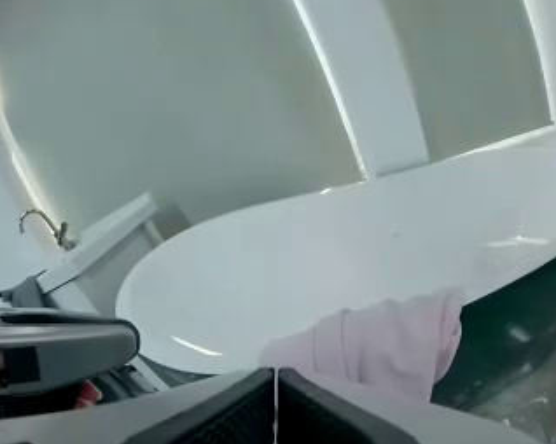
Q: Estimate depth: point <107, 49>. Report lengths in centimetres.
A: 89.5 cm from the camera.
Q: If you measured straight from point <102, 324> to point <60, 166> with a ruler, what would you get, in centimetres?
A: Somewhere around 139.7 cm.
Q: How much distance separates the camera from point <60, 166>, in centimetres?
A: Roughly 108.1 cm.
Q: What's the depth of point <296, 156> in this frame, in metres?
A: Approximately 1.033 m.
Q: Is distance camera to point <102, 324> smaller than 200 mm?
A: Yes
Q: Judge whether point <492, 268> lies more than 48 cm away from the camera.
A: Yes
